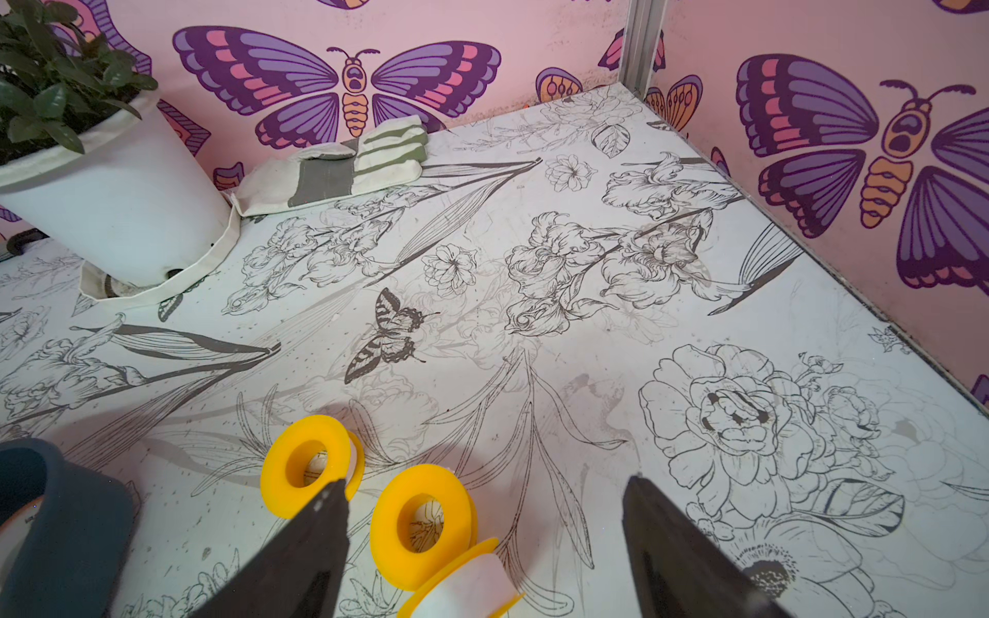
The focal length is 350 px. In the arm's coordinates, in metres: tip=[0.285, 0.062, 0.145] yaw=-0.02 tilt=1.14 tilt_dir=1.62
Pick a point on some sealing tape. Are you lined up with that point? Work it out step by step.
Sealing tape: at (472, 588)
Spot straight below the gripper: (520, 554)
Gap right in the picture ≈ -0.020 m
Gap up in the picture ≈ -0.016 m
Picture right, in the arm's axes = (cos(yaw), sin(yaw)) = (cos(-0.02), sin(-0.02)) = (1.000, -0.020)
Picture up, in the arm's axes = (-sin(yaw), cos(yaw)) = (0.020, 1.000)
Move = gap right · picture right + gap up · picture up = -0.020 · (1.000, -0.020) + (-0.016) · (0.020, 1.000) = (-0.020, -0.016) m
Target = tip + move = (0.285, 0.062) + (-0.020, -0.016) = (0.265, 0.046) m
Distance to move = √((-0.020)² + (-0.016)²) = 0.026 m
Lined up (within 0.02 m)? 0.026 ≥ 0.02, so no
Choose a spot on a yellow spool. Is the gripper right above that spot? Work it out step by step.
Yellow spool: at (427, 481)
Spot straight below the gripper: (520, 554)
Gap right in the picture ≈ -0.053 m
Gap up in the picture ≈ 0.031 m
Picture right, in the arm's axes = (cos(yaw), sin(yaw)) = (cos(-0.02), sin(-0.02)) = (1.000, -0.020)
Picture up, in the arm's axes = (-sin(yaw), cos(yaw)) = (0.020, 1.000)
Move = gap right · picture right + gap up · picture up = -0.053 · (1.000, -0.020) + 0.031 · (0.020, 1.000) = (-0.052, 0.032) m
Target = tip + move = (0.285, 0.062) + (-0.052, 0.032) = (0.233, 0.094) m
Distance to move = √((-0.052)² + 0.032²) = 0.061 m
Lined up (within 0.02 m)? 0.061 ≥ 0.02, so no
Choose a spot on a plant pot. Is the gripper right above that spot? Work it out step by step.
Plant pot: at (129, 202)
Spot straight below the gripper: (520, 554)
Gap right in the picture ≈ -0.335 m
Gap up in the picture ≈ 0.236 m
Picture right, in the arm's axes = (cos(yaw), sin(yaw)) = (cos(-0.02), sin(-0.02)) = (1.000, -0.020)
Picture up, in the arm's axes = (-sin(yaw), cos(yaw)) = (0.020, 1.000)
Move = gap right · picture right + gap up · picture up = -0.335 · (1.000, -0.020) + 0.236 · (0.020, 1.000) = (-0.330, 0.243) m
Target = tip + move = (0.285, 0.062) + (-0.330, 0.243) = (-0.045, 0.305) m
Distance to move = √((-0.330)² + 0.243²) = 0.410 m
Lined up (within 0.02 m)? 0.410 ≥ 0.02, so no
